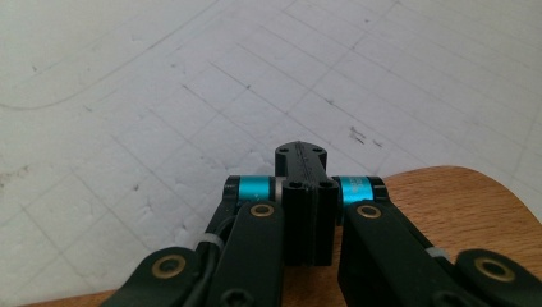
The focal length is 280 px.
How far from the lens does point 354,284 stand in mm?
63

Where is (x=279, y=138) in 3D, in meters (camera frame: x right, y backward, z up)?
(0.004, -0.123, 0.007)

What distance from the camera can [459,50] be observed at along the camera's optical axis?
15.8 centimetres

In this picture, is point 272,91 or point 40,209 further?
point 272,91

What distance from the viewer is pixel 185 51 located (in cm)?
14.5

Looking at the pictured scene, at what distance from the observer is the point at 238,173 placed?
0.114m

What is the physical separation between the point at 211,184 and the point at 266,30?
0.096m

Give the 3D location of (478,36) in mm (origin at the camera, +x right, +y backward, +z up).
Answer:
(125, -166, 70)

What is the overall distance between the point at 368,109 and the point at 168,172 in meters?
0.096

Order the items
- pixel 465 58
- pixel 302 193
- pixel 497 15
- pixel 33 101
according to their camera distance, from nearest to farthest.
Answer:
pixel 302 193 → pixel 33 101 → pixel 465 58 → pixel 497 15

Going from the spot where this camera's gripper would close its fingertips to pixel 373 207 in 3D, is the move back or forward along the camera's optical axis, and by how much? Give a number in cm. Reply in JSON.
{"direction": "back", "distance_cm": 4.5}

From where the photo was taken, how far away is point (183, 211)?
10.5cm

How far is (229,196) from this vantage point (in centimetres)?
7.5

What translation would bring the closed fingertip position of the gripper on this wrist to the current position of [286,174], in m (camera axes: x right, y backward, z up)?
(-0.005, 0.035, 0.001)

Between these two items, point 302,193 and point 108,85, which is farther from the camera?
point 108,85

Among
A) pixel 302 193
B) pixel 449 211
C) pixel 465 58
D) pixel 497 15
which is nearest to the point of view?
pixel 302 193

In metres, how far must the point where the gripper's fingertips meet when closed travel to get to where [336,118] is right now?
0.036

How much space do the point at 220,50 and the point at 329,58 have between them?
5.8cm

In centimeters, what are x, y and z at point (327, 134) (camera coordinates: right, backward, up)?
(2.6, -12.6, 0.8)

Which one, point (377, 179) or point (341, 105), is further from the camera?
point (341, 105)

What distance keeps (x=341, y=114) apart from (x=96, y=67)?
12.2 centimetres

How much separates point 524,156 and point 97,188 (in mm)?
185

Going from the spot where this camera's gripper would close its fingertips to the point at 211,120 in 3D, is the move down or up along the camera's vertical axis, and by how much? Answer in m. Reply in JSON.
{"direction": "up", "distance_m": 0.022}

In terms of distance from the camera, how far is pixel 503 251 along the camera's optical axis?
0.303ft

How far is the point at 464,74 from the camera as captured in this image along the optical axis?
14.9 cm

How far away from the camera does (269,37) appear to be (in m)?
0.154

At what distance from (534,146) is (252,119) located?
0.436ft
